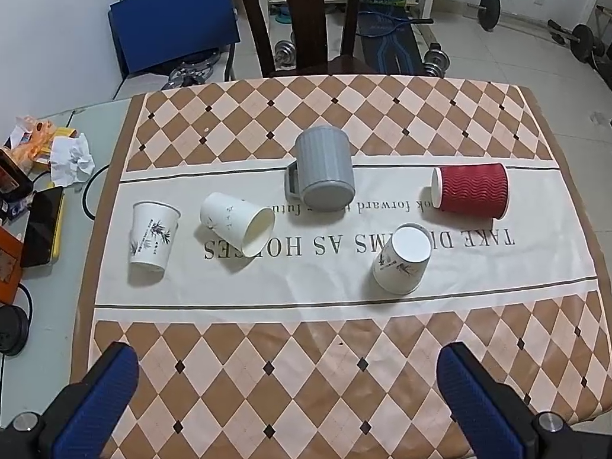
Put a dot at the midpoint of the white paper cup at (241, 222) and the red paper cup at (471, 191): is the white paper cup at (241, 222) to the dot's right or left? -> Left
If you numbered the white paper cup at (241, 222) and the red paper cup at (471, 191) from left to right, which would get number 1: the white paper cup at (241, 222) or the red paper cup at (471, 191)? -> The white paper cup
